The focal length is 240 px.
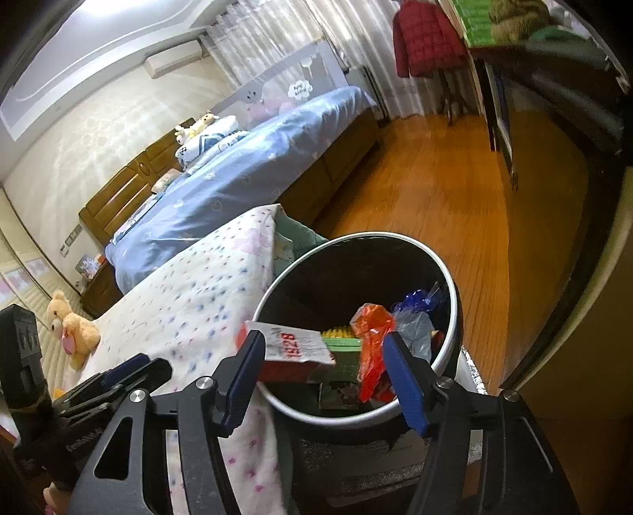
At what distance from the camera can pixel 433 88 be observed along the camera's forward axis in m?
1.63

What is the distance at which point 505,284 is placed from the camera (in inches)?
23.58

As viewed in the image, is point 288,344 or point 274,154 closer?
point 288,344

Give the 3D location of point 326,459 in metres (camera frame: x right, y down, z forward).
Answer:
(0.010, 0.311, 0.322)

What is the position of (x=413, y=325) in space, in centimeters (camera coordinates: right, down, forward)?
(8.6, 4.8, 21.2)

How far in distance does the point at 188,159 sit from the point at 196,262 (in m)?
1.67

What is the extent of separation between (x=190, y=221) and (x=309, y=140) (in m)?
0.68

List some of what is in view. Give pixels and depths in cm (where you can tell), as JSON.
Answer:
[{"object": "plush bear", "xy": [75, 327]}, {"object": "crumpled orange plastic wrapper", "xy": [372, 337], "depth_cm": 22.2}, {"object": "black liner", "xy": [369, 274], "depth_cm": 28.9}]

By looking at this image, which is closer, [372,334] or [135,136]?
[372,334]

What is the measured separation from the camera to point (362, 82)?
168.3 cm

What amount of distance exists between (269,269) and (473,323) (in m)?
0.58

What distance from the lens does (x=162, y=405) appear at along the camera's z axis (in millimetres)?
61

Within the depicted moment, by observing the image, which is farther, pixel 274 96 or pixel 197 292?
pixel 274 96

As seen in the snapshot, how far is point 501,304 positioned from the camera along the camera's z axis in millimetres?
569

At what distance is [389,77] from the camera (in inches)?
68.73

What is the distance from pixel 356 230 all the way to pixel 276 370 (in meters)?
0.95

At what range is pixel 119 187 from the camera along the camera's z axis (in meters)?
1.72

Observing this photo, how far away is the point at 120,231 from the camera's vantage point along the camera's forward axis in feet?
5.33
